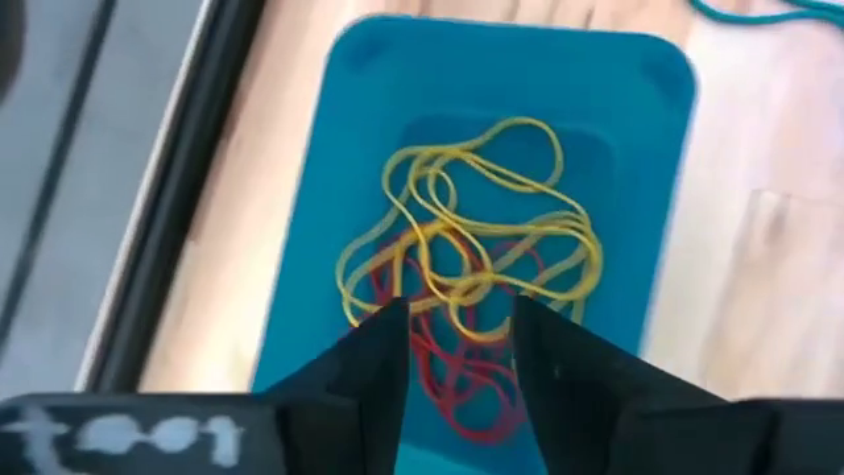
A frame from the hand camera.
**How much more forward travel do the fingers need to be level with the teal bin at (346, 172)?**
8.6 centimeters

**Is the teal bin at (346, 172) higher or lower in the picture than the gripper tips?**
higher

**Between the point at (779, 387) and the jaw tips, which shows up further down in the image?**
the point at (779, 387)

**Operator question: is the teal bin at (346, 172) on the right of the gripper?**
no

